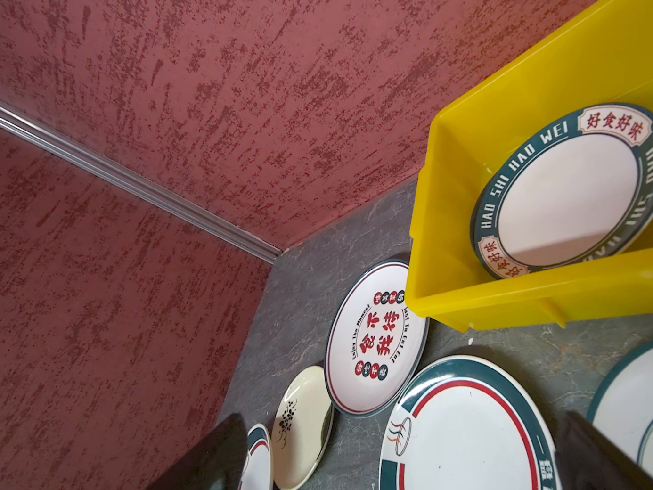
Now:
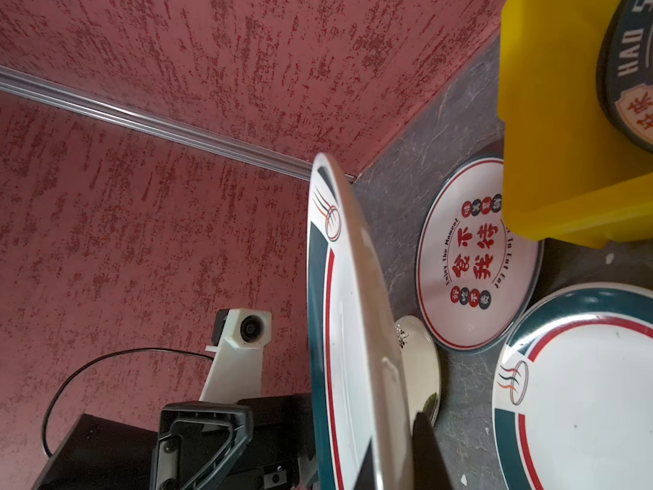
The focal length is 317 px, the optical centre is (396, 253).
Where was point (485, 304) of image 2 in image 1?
[382, 375]
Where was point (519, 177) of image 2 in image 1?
[420, 273]
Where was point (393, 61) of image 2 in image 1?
[339, 170]
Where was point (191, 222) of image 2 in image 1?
[89, 259]
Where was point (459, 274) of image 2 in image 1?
[365, 350]
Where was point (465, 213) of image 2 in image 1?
[376, 301]
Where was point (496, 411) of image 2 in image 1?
[383, 464]
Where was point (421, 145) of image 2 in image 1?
[350, 238]
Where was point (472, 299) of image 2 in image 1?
[373, 372]
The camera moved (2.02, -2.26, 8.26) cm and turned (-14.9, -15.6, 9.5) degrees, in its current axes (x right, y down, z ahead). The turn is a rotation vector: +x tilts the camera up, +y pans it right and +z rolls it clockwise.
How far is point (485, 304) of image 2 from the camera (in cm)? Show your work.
Match in image 1: (382, 375)
Lens distortion: small, but non-square pixels can throw off triangulation
Depth ≈ 32.3 cm
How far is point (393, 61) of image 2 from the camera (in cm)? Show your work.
Match in image 1: (339, 170)
Lens distortion: small, but non-square pixels can throw off triangulation
Depth ≈ 49.2 cm
